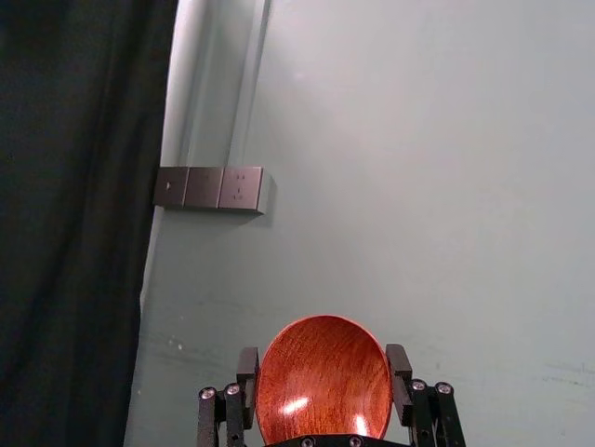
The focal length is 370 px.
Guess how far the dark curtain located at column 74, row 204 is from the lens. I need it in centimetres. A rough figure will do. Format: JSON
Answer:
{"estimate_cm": 71}
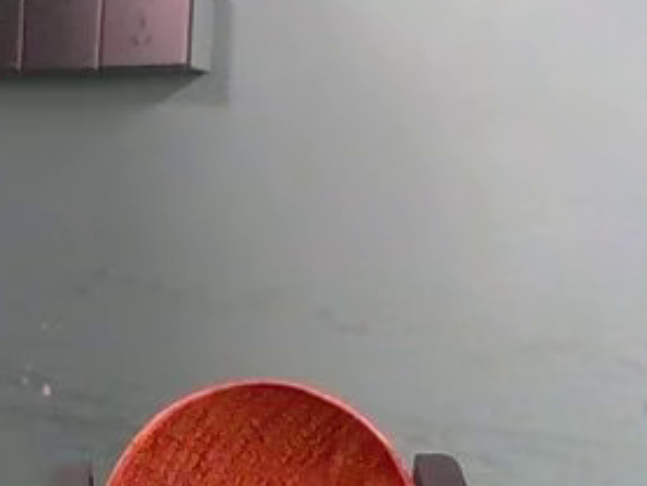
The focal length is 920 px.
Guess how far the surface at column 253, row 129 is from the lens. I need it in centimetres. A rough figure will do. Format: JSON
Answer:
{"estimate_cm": 75}
